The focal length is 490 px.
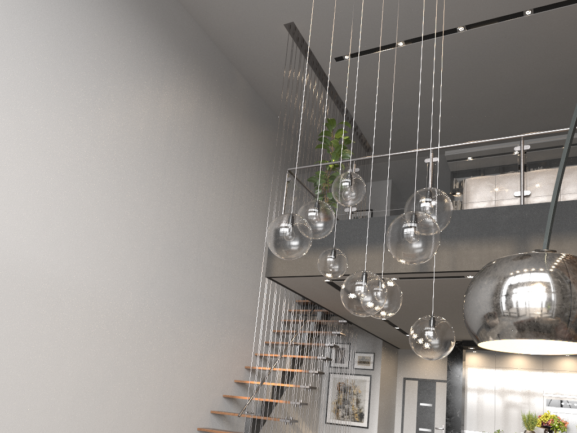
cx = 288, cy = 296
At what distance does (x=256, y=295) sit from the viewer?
7.61 m

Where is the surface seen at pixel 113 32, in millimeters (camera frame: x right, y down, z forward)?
(-1811, -2736, 5107)

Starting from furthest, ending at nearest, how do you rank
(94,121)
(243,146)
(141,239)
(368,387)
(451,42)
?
(368,387) → (243,146) → (451,42) → (141,239) → (94,121)

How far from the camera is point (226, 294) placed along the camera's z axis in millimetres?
6883

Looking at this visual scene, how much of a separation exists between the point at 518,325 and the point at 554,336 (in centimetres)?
7

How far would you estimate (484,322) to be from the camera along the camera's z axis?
109 centimetres

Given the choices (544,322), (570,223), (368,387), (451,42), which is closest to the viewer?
(544,322)

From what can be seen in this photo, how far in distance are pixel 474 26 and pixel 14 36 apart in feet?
16.5

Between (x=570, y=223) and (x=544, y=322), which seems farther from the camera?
(x=570, y=223)

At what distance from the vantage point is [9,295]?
409cm

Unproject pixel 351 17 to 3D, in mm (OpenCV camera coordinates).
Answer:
(767, -3404, 6019)

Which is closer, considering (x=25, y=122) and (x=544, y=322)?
(x=544, y=322)

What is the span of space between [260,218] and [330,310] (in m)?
1.89

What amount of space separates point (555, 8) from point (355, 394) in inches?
262

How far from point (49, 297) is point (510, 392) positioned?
731 cm

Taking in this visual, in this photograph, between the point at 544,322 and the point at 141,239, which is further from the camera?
the point at 141,239

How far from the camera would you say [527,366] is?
8.36 meters

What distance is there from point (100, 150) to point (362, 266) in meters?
2.87

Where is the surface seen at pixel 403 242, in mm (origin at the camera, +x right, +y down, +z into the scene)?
(491, -230, 2101)

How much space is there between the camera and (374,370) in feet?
30.9

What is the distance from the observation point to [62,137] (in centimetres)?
455

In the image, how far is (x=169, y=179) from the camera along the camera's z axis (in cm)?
585

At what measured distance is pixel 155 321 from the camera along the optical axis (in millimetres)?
5616
